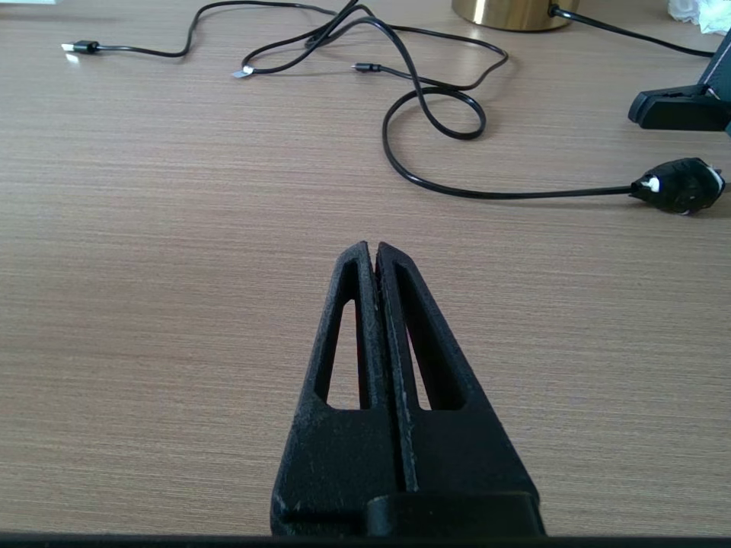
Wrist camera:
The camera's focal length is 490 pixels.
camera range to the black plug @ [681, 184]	29cm
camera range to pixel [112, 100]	37cm
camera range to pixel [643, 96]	36cm
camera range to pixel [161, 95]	38cm
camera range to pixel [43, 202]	29cm
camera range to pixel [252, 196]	30cm
